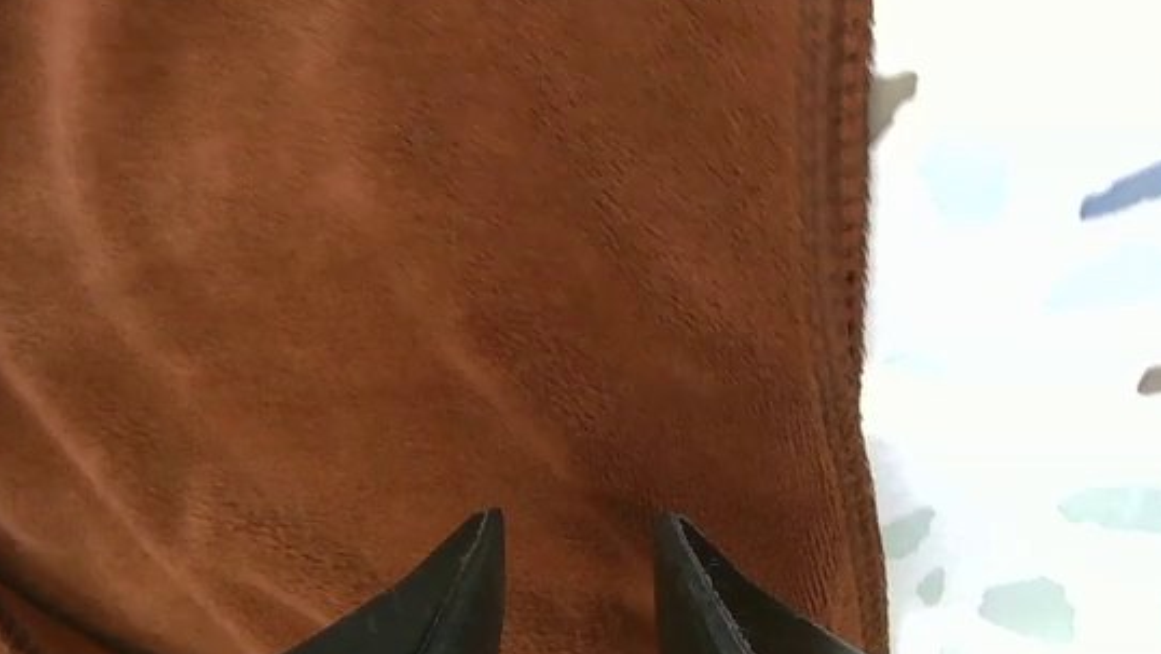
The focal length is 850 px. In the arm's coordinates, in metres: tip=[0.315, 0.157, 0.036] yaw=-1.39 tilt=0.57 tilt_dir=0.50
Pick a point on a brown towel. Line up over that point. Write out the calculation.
Brown towel: pixel (316, 234)
Where the gripper would land: (597, 490)
Offset right in the picture ≈ -0.056 m
Offset up in the picture ≈ 0.049 m
Picture right, in the arm's axes = (cos(yaw), sin(yaw)) = (cos(-1.39), sin(-1.39)) = (0.180, -0.984)
Picture up, in the arm's axes = (-sin(yaw), cos(yaw)) = (0.984, 0.180)
Move = offset right × picture right + offset up × picture up = -0.056 × (0.180, -0.984) + 0.049 × (0.984, 0.180) = (0.038, 0.064) m
Target = tip + move = (0.315, 0.157) + (0.038, 0.064) = (0.353, 0.221) m
Length of the move = √(0.038² + 0.064²) = 0.074 m
Already lined up (within 0.02 m)? 0.074 ≥ 0.02, so no
